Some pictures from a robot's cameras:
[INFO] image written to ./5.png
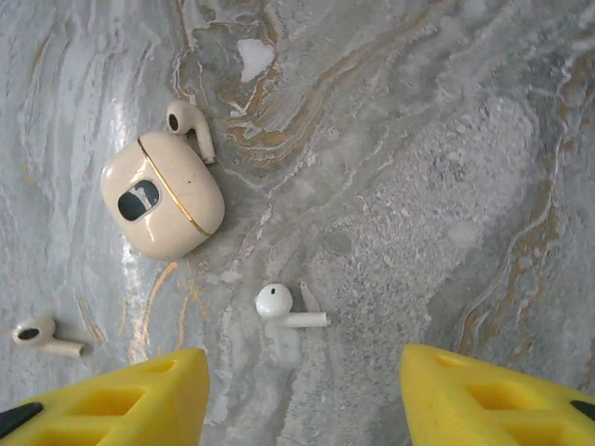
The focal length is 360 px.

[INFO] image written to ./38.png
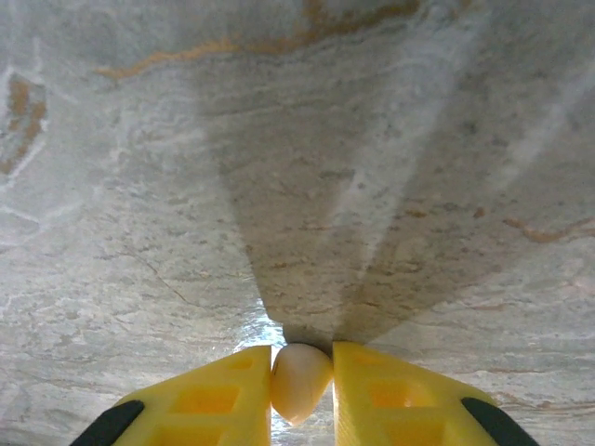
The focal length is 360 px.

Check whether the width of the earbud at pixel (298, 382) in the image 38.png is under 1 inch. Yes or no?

yes

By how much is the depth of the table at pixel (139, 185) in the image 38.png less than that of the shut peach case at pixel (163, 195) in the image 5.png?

3.3 inches

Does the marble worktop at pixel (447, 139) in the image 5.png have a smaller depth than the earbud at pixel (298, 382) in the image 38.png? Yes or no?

no

